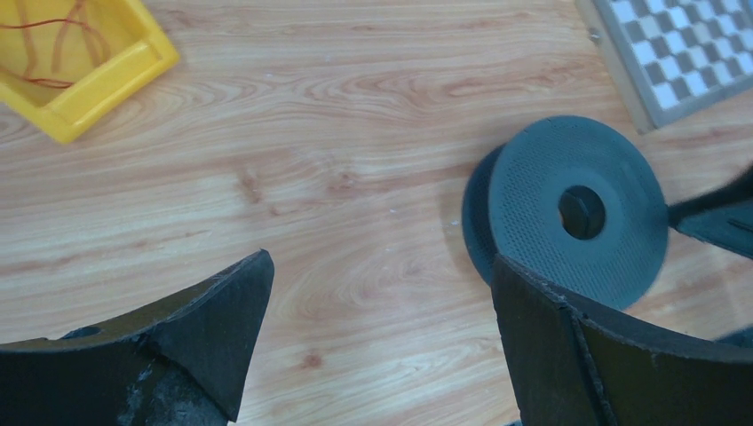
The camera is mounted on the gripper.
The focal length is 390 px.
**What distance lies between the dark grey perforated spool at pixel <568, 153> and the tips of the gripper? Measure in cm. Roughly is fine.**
About 31cm from the dark grey perforated spool at pixel <568, 153>.

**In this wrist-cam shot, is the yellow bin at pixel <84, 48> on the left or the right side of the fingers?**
My answer: left.

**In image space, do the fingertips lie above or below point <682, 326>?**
The fingertips appear above point <682, 326> in the photo.

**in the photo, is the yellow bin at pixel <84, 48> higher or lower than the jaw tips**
In the photo, the yellow bin at pixel <84, 48> appears higher than the jaw tips.

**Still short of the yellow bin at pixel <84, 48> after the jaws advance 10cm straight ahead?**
Yes

